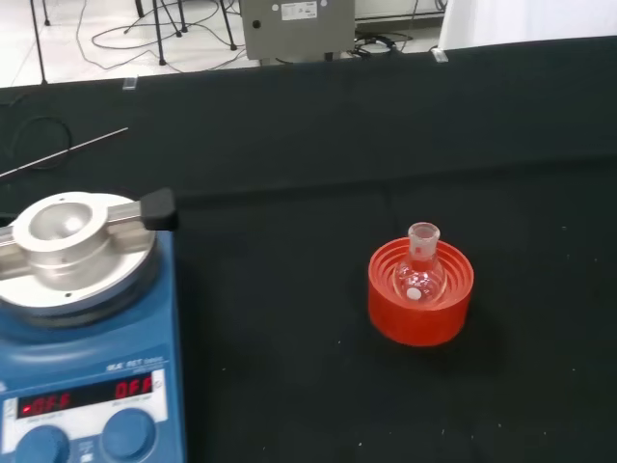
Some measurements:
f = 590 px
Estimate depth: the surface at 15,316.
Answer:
Approximately 50.0 centimeters.
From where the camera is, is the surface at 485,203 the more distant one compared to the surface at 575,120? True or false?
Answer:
False.
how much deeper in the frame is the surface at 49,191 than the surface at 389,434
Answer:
Approximately 25.6 centimeters.
